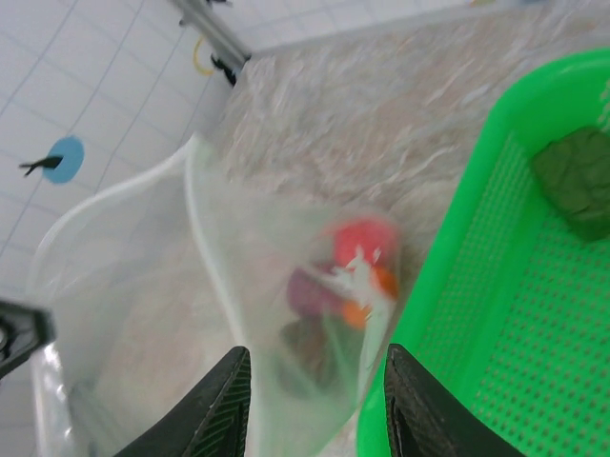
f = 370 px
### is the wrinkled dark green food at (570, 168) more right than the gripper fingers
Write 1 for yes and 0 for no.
1

